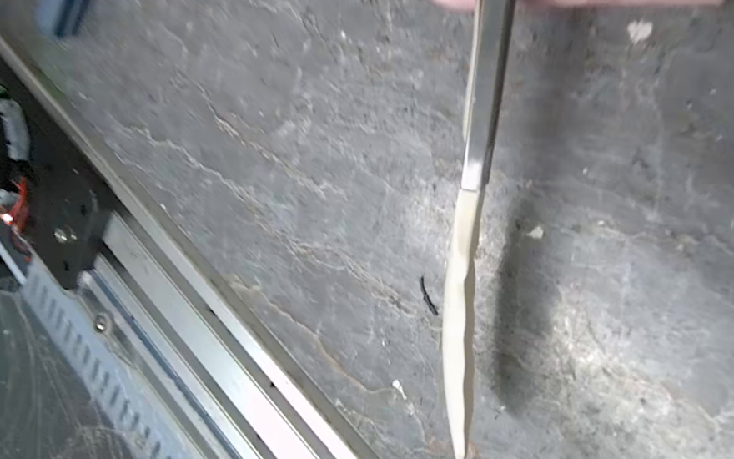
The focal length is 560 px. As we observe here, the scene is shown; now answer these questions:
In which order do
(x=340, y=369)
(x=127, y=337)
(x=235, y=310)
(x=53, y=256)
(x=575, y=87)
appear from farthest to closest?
(x=53, y=256) > (x=127, y=337) > (x=235, y=310) > (x=340, y=369) > (x=575, y=87)

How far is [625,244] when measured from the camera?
0.581ft

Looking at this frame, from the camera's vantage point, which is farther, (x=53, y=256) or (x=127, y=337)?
(x=53, y=256)

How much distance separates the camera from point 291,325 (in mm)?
280

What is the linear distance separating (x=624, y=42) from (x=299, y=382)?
0.20 meters

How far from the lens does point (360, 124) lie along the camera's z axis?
9.51 inches

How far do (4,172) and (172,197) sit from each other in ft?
0.42

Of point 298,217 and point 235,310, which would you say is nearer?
point 298,217

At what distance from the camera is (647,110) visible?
0.17 meters

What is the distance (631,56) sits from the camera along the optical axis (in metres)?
0.17

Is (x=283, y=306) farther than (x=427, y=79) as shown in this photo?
Yes

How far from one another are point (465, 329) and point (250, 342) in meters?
0.14

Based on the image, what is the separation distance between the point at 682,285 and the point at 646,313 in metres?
0.01

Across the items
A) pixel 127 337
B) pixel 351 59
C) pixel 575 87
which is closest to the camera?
pixel 575 87

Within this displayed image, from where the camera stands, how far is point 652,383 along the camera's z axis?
6.92 inches

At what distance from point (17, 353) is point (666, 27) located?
450mm

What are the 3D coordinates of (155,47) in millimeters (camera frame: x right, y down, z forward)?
(-105, -88, 319)

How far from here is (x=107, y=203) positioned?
35.6cm

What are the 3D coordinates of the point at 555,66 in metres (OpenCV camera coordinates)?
(0.066, -0.053, 0.186)

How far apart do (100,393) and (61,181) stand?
0.12 meters

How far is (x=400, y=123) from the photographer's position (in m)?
0.23

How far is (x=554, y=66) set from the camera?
0.613ft

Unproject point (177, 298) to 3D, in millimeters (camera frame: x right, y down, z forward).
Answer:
(-99, 35, 332)
